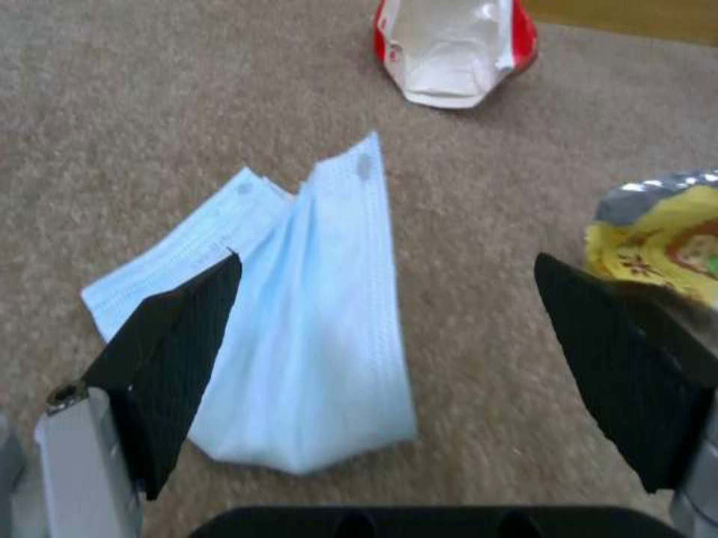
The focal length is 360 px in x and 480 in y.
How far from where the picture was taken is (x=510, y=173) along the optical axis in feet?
0.978

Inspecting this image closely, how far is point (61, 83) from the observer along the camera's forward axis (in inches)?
10.41

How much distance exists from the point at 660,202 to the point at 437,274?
4.68 inches

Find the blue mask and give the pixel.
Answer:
[300,329]

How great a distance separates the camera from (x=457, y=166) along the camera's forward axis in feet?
0.952

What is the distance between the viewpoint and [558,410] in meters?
0.197

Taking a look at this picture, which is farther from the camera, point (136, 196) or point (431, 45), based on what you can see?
point (431, 45)

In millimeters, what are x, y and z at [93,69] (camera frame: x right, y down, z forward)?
(-208, -116, 281)

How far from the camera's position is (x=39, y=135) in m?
0.232

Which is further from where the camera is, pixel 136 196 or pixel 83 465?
pixel 136 196

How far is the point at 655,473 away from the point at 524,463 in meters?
0.109

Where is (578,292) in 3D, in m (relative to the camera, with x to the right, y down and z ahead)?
(0.062, 0.005, 0.104)

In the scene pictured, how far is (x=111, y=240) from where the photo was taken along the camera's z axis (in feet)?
0.656

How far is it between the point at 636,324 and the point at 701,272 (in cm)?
16.6

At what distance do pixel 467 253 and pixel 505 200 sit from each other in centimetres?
6.1

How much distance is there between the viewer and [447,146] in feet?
0.986

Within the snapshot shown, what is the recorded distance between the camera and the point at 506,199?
11.02 inches

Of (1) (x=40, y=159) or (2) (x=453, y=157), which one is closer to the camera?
(1) (x=40, y=159)
